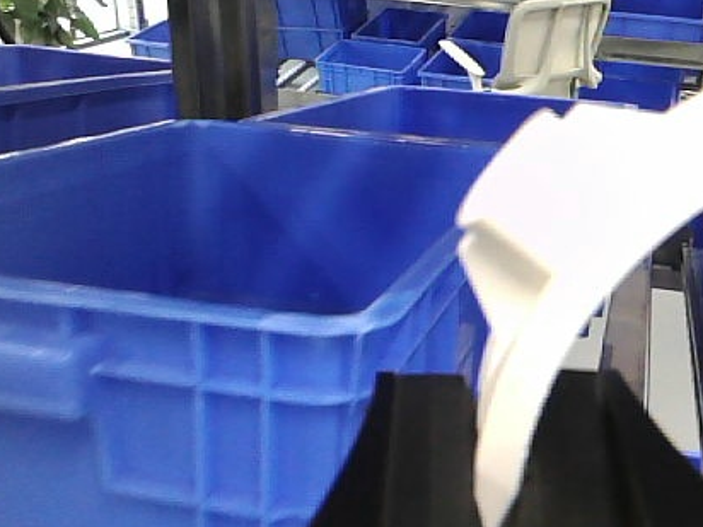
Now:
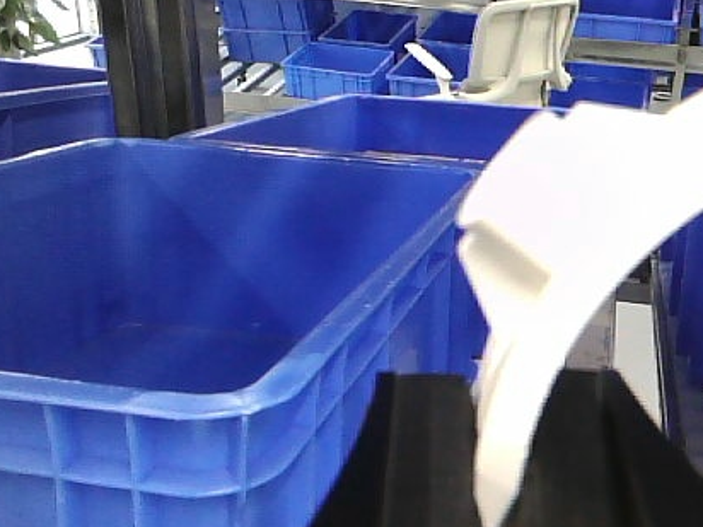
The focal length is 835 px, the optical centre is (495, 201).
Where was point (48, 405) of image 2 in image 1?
[196, 323]
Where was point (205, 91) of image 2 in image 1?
[261, 80]
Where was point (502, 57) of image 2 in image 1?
[533, 54]
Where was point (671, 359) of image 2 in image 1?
out of view
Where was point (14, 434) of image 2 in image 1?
[161, 349]
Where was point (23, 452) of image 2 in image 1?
[167, 365]
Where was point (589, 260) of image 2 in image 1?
moved
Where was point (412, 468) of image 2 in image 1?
on the gripper
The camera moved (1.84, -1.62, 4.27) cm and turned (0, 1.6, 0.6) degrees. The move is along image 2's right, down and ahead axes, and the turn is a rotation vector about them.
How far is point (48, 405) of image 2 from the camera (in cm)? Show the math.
Same point in image 1: (196, 323)
Lens distortion: small
Corrected for the turn = (196, 323) rotated by (0, -1.6, -0.6) degrees = (171, 328)
Parallax in x = 171 - 48 = 123 px
Pixels from centre = 171 - 495 = -324 px
Depth = (focal length · move right - pixels from centre · move ahead) / parallax = (835 · 1.84 - (-324) · 4.27) / 123 = (1536.4 - (-1383.48)) / 123 = 2919.88 / 123 = 23.7 cm
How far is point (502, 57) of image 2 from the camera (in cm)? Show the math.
Same point in image 1: (533, 54)
Lens distortion: small
Corrected for the turn = (533, 54) rotated by (0, -1.6, -0.6) degrees = (508, 54)
Parallax in x = 508 - 502 = 6 px, too small to triangulate
Estimated depth ≈ 235.6 cm
